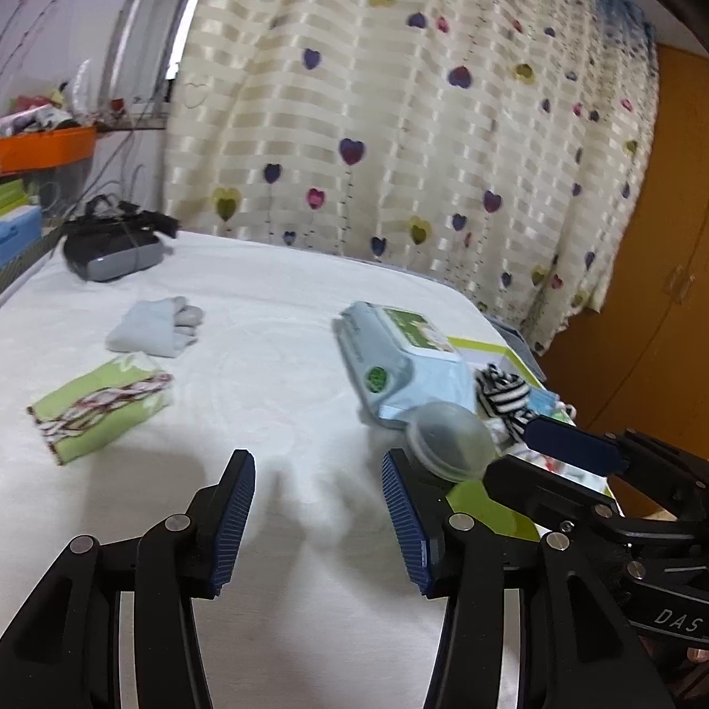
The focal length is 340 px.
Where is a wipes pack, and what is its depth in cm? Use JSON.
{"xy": [403, 365], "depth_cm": 27.0}
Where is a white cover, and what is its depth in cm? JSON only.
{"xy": [318, 621], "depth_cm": 15.6}
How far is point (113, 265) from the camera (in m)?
0.354
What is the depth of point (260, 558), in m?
0.180
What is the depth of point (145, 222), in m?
0.396
